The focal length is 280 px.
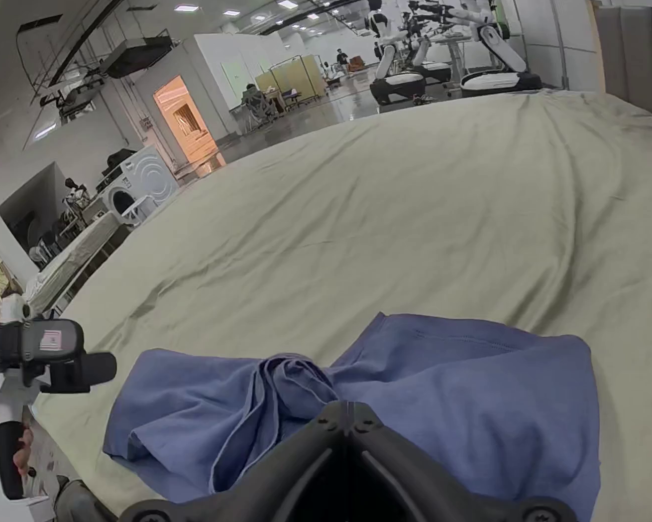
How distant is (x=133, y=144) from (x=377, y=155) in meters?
8.381

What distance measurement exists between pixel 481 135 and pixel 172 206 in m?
1.047

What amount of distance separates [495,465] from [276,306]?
0.815 feet

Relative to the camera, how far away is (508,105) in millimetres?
617

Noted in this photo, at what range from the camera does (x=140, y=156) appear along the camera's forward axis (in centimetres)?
238.6

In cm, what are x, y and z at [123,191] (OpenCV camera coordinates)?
(-199.8, -72.6, 230.7)

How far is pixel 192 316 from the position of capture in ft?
1.132

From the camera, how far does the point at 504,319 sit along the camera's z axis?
185mm

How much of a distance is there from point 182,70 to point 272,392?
8.399m

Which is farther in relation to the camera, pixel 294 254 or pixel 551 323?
pixel 294 254

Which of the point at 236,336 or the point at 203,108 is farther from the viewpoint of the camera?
the point at 203,108

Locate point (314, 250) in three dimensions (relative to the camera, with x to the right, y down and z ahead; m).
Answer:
(-0.015, -0.014, 0.356)

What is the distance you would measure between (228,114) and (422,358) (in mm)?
7879

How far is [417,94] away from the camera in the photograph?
3178mm

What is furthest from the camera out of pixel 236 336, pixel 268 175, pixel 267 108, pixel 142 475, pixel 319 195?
pixel 267 108

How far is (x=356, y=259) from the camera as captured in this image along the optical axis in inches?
12.18

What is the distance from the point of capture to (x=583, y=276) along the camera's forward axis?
18.0cm

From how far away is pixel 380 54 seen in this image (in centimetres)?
315.2

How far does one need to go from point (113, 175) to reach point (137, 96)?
621.2cm

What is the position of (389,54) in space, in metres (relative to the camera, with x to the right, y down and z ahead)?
(0.776, -2.724, 3.032)

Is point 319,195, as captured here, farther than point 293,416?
Yes

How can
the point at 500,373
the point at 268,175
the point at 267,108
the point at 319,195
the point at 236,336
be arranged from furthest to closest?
the point at 267,108, the point at 268,175, the point at 319,195, the point at 236,336, the point at 500,373

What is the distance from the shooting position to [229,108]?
6410 mm
